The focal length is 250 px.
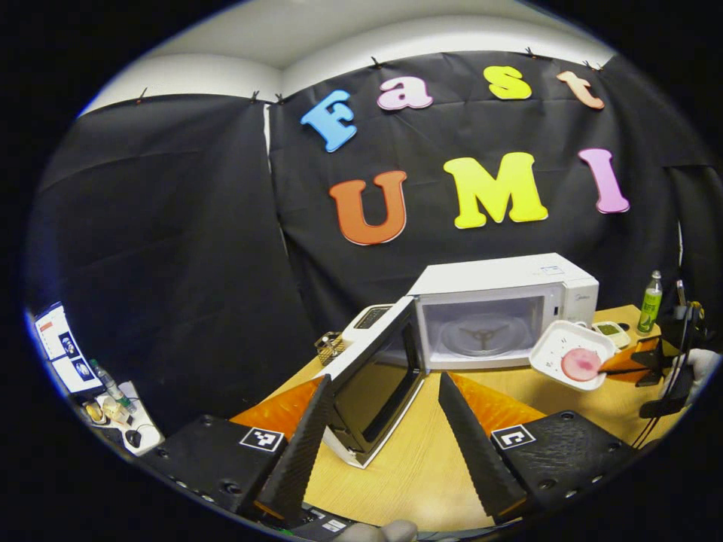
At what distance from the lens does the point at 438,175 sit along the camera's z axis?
2.648ft

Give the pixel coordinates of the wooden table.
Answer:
(408,467)

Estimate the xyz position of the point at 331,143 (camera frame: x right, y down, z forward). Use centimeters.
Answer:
(-14.7, -63.0, 91.4)

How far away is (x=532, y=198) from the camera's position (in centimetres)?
68.0

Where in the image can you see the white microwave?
[506,290]

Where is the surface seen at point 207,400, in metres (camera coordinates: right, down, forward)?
(-0.686, 0.613, 0.729)

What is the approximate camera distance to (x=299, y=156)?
96.8 centimetres

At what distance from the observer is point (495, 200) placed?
0.745 m

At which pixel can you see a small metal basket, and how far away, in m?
[327,348], 0.662 m

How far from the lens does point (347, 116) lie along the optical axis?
857mm

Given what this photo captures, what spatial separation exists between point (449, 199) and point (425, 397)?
2.439ft

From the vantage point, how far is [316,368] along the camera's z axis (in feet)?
2.266

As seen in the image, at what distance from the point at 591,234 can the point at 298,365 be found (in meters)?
1.413

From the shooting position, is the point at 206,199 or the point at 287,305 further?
the point at 287,305

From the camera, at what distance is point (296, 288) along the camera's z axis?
1.060 meters

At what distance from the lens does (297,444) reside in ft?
0.227

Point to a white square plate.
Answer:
(568, 354)

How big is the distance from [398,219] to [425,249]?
0.547 feet

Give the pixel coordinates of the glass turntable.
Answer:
(481, 336)

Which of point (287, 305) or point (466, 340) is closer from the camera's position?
point (466, 340)

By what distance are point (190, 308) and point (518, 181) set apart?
1.347 metres

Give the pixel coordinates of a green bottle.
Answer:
(651, 302)

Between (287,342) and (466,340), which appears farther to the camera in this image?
(287,342)
